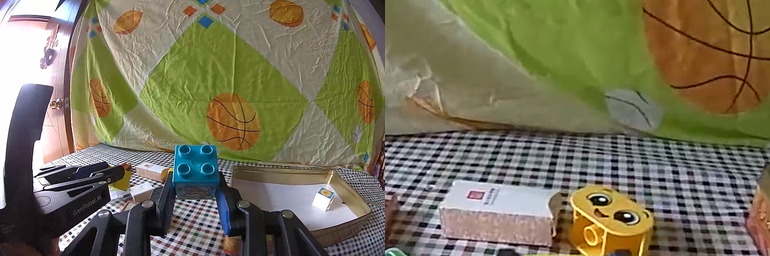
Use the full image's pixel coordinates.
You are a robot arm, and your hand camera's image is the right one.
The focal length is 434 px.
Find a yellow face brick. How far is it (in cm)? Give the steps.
Position in the image: (612, 226)
Opposite edges: (571, 214), (652, 234)
Apparent span = √((652 - 571)² + (234 - 214)²) = 83 px
Physical span ≈ 5.6 cm
Distance from the camera = focal length · physical span / apparent span = 434 · 5.6 / 83 = 29.3 cm
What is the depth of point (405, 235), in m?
0.29
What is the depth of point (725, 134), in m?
0.44
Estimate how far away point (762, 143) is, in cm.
44.8
